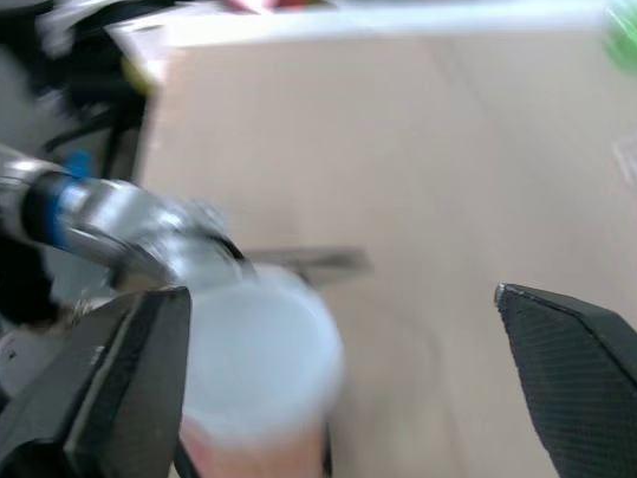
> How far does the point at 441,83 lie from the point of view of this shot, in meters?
Approximately 0.573 meters.
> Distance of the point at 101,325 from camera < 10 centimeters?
Yes.
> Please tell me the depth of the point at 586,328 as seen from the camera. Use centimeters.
Approximately 7.5 centimeters.
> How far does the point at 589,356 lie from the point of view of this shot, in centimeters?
Approximately 7.4 centimeters.
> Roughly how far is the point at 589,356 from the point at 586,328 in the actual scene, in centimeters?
Approximately 0.4 centimeters.
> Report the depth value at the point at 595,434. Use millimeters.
Approximately 72 millimeters.
